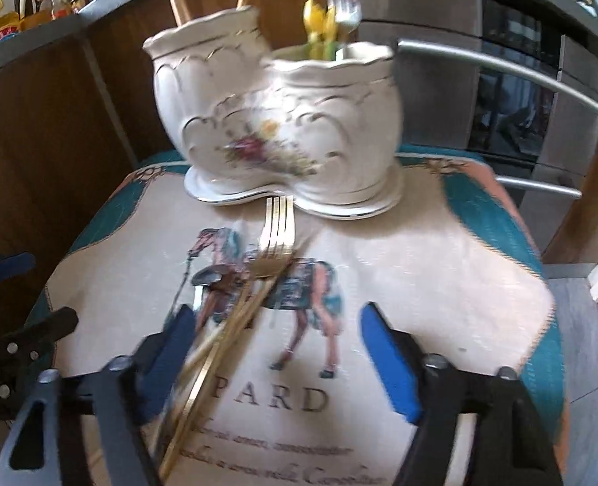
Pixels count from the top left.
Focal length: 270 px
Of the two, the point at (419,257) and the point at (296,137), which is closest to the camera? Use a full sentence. Between the point at (419,257) and the point at (296,137), the one closer to the camera is the point at (296,137).
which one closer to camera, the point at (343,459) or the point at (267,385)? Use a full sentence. Of the point at (343,459) and the point at (267,385), the one in front from the camera's view is the point at (343,459).
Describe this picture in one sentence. A robot gripper reaches over a patterned surface where some cutlery lies in front of a white floral holder with more utensils in it.
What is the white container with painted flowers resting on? A matching white saucer
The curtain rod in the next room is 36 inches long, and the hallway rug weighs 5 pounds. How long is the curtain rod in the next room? The curtain rod is 36 inches long.
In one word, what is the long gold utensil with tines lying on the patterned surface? Fork
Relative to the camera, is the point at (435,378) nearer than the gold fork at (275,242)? yep
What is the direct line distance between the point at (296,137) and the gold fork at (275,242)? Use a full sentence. Measured point to point, the point at (296,137) and the gold fork at (275,242) are 7.8 cm apart.
